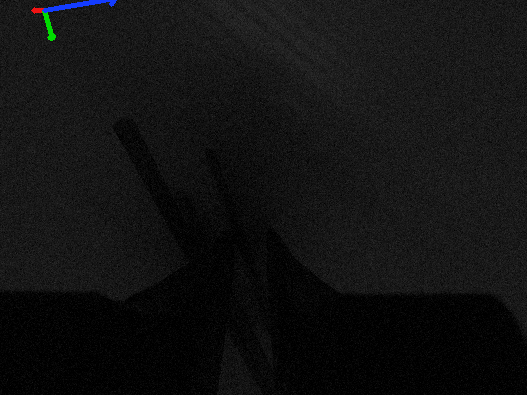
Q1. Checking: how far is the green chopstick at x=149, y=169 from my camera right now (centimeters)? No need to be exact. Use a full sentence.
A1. The green chopstick at x=149, y=169 is at a depth of 14 centimeters.

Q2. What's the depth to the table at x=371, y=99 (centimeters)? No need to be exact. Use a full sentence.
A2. Seen from the camera, the table at x=371, y=99 lies at a depth of 13 centimeters.

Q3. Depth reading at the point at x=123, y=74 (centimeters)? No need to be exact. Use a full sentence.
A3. From the viewpoint of this photo, the point at x=123, y=74 is 12 centimeters away.

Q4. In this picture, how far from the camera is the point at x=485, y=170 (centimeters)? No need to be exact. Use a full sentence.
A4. From the lens, the point at x=485, y=170 is about 14 centimeters away.

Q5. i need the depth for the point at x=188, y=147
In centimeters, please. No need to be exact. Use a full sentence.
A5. The camera is separated from the point at x=188, y=147 by 13 centimeters.

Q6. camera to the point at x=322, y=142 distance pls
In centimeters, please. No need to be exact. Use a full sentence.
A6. In this image, the depth of the point at x=322, y=142 is roughly 14 centimeters.

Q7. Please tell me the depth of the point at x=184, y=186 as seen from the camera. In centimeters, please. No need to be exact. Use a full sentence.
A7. The point at x=184, y=186 lies at roughly 14 centimeters from the camera.

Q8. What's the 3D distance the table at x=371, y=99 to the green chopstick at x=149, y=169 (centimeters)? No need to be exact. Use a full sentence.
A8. In the real scene, the table at x=371, y=99 and the green chopstick at x=149, y=169 are separated by 10 centimeters, point to point.

